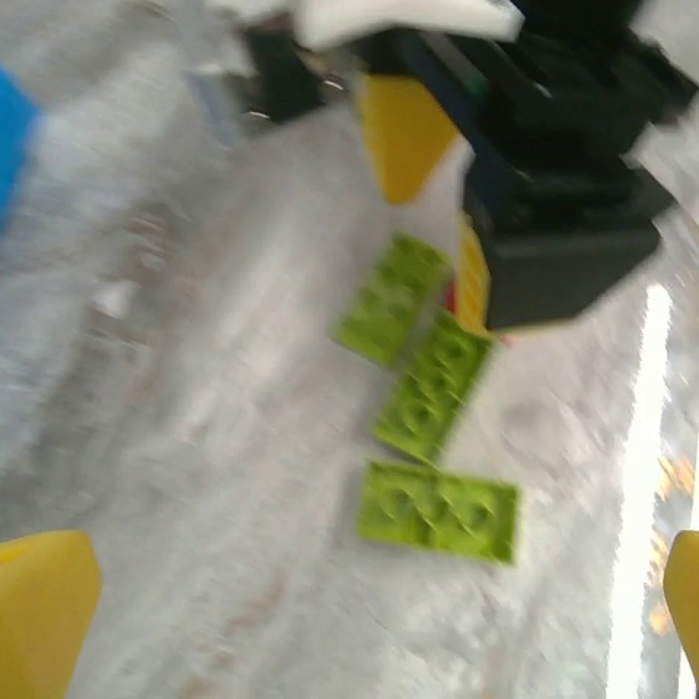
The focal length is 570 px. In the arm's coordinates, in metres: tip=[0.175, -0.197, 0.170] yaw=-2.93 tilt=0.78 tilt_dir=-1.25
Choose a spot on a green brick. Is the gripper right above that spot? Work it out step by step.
Green brick: at (414, 506)
Spot straight below the gripper: (419, 552)
Offset right in the image ≈ -0.001 m
Offset up in the image ≈ 0.018 m
Image right, in the arm's axes = (cos(yaw), sin(yaw)) = (cos(-2.93), sin(-2.93)) = (-0.978, -0.210)
Image up, in the arm's axes = (-sin(yaw), cos(yaw)) = (0.210, -0.978)
Move = offset right · image right + offset up · image up = -0.001 · (-0.978, -0.210) + 0.018 · (0.210, -0.978) = (0.005, -0.017) m
Target = tip + move = (0.175, -0.197) + (0.005, -0.017) = (0.180, -0.214) m
Distance to move = √(0.005² + (-0.017)²) = 0.018 m
Lined up (within 0.02 m)? 0.018 < 0.02, so yes
